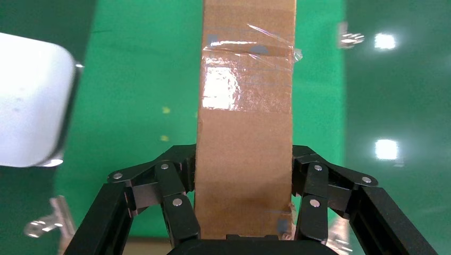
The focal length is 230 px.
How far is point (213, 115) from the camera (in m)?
0.12
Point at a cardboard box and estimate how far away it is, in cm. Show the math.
Location: (244, 127)
Opposite edges: (198, 118), (291, 120)
Apparent span = sqrt((291 - 198)^2 + (120 - 118)^2) = 93 px
True span ≈ 4.9 cm
Depth = focal length * true span / apparent span = 230 * 4.9 / 93 = 12.1 cm
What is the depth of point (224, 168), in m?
0.12
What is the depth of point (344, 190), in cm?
10.9
